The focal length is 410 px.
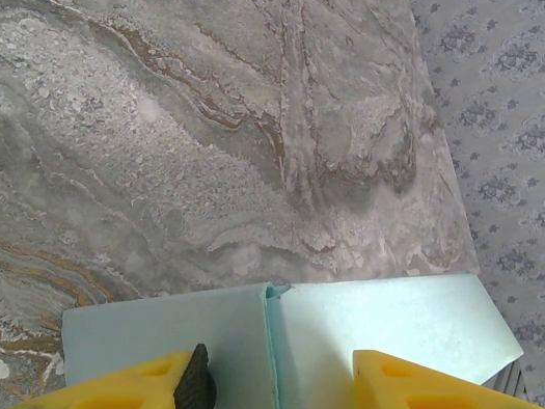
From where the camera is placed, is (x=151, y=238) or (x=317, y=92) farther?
(x=317, y=92)

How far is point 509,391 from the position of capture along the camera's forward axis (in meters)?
0.57

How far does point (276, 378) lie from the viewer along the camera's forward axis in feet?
0.26

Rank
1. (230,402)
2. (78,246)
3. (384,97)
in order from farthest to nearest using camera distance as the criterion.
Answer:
(384,97) > (78,246) > (230,402)

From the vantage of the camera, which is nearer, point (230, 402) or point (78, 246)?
point (230, 402)

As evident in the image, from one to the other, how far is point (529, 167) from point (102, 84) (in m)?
0.59

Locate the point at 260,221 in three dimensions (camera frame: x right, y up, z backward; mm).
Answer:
(-7, -10, -240)

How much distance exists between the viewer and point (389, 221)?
1.240 ft

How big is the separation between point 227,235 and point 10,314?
0.355ft

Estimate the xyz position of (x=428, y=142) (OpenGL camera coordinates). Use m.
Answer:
(0.193, 0.076, -0.509)

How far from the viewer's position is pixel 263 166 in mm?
254

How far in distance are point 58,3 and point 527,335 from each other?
719mm

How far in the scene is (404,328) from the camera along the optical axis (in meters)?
0.12

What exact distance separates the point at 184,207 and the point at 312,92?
0.17 m

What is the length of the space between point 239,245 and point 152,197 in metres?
0.06

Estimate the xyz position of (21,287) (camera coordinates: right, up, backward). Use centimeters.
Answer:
(-8.7, -2.9, -13.8)

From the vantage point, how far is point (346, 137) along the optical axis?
345 mm

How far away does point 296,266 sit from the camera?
258 millimetres

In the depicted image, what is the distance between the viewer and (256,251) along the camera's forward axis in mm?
233

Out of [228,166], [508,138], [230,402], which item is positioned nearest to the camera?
[230,402]

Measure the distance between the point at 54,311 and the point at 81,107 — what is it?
0.274 feet

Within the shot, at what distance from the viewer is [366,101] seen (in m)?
0.39

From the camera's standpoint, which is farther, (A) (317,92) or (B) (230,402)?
(A) (317,92)
